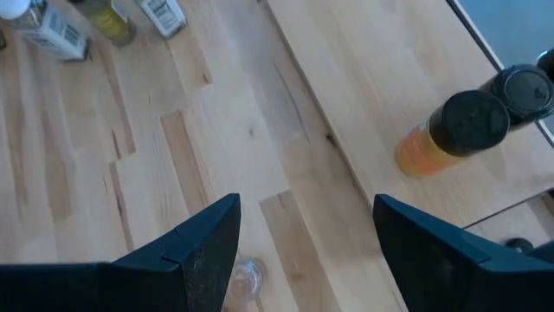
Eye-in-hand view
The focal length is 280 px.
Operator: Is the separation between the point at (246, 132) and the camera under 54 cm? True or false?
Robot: true
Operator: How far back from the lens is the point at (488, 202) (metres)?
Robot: around 0.282 m
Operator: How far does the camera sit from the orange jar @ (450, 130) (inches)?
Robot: around 7.6 in
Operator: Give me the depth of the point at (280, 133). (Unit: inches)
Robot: around 14.4 in
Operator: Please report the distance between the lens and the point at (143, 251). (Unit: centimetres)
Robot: around 6.3 cm
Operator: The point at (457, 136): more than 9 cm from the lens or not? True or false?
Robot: true
